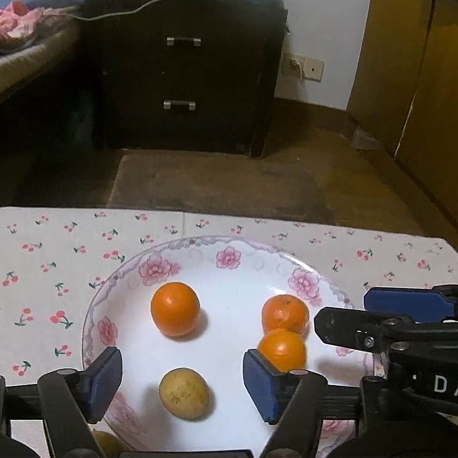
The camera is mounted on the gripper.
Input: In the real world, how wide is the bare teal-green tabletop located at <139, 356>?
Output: I can't tell, because I don't see any bare teal-green tabletop.
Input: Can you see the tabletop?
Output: yes
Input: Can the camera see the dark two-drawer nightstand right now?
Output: yes
